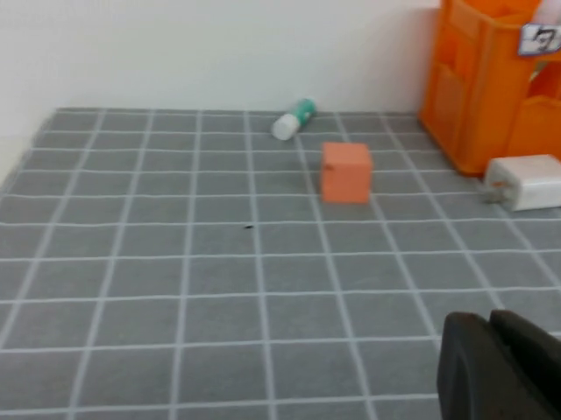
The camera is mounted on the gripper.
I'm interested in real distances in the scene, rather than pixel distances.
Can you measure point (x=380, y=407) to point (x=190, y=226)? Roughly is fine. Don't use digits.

eight inches

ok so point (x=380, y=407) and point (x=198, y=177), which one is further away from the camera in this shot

point (x=198, y=177)

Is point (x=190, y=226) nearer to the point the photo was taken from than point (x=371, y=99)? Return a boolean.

true

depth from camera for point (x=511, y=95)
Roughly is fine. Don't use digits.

sixteen inches

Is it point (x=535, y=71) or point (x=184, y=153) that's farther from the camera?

point (x=184, y=153)

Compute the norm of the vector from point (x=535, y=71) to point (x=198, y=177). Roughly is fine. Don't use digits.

eleven inches

